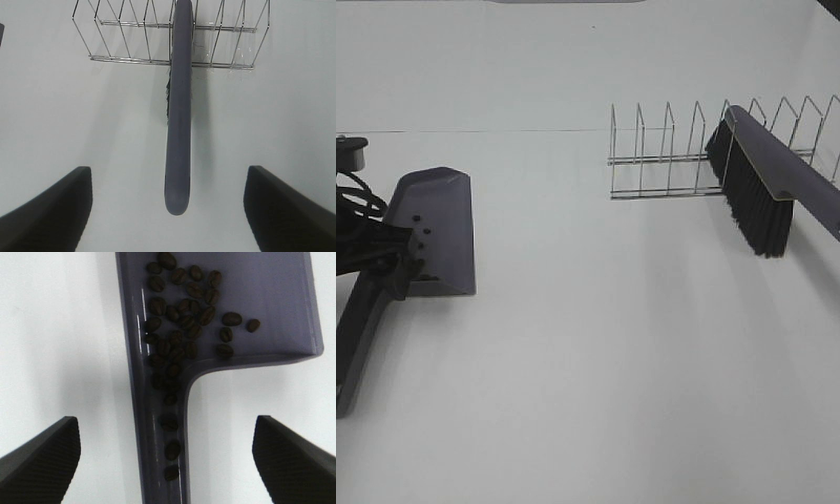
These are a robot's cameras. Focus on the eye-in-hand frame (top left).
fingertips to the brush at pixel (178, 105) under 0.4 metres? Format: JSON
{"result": true}
